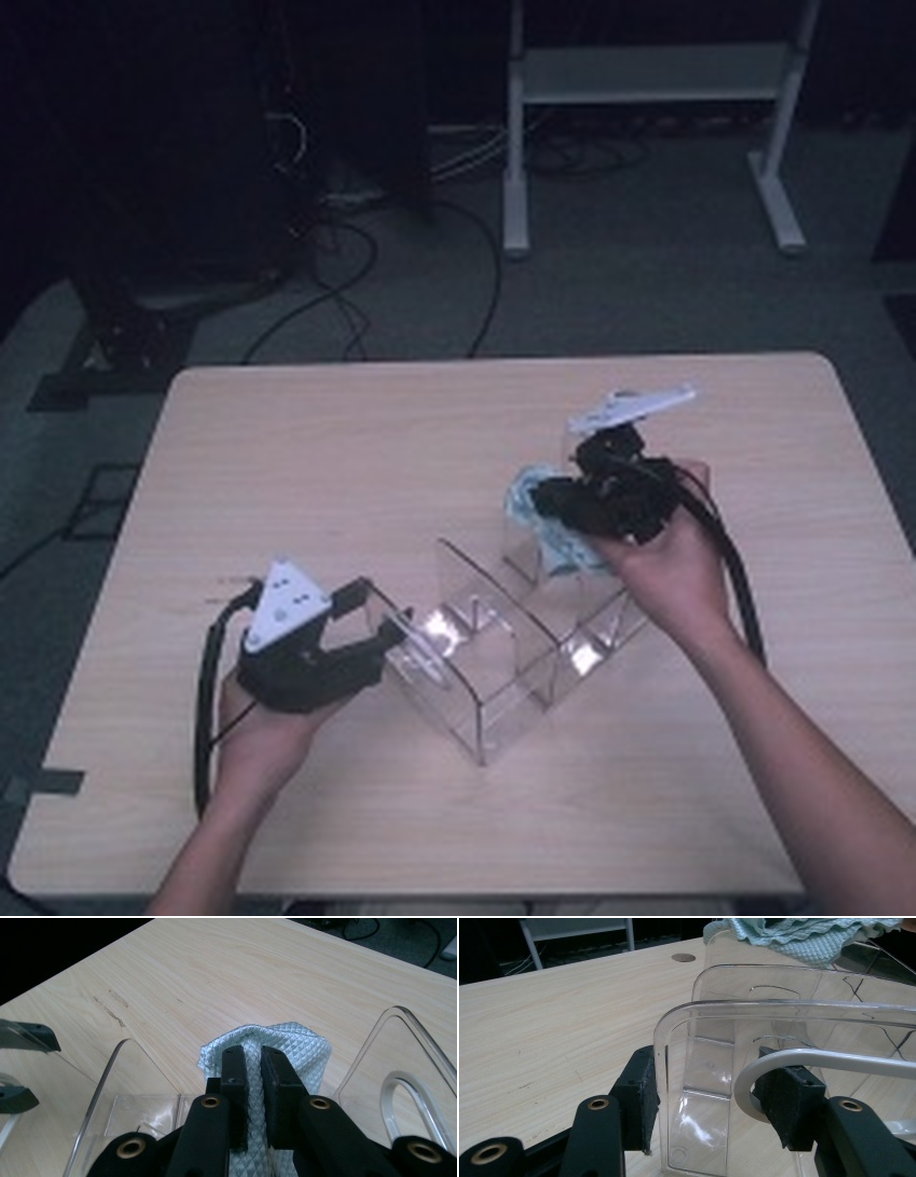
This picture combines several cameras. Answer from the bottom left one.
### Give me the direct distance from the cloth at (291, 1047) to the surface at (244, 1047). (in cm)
The distance is about 2.7 centimetres.

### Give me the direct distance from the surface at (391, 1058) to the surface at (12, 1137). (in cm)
The distance is about 41.8 centimetres.

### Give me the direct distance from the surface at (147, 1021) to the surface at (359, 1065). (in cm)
The distance is about 27.0 centimetres.

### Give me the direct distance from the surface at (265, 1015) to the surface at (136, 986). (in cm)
The distance is about 21.0 centimetres.

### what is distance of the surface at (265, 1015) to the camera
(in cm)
The camera is 30.8 centimetres from the surface at (265, 1015).

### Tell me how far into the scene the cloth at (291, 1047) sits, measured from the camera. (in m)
It's roughly 0.116 metres from the lens.

